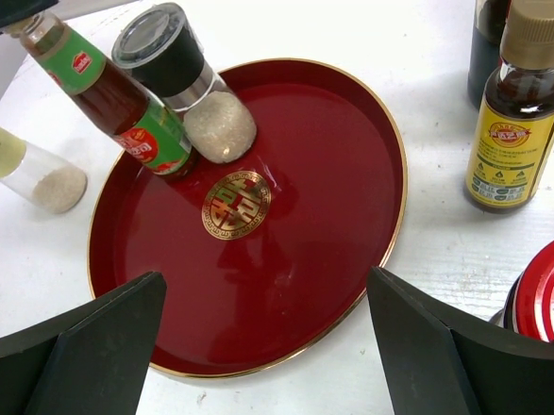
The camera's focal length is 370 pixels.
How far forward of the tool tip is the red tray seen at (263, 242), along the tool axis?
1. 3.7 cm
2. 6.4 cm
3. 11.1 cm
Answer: 3
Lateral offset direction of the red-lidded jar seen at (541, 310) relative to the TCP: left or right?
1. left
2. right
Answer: 2
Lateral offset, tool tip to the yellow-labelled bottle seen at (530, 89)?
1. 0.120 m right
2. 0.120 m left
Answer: 1
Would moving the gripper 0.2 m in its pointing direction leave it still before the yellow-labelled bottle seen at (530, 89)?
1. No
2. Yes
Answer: 1
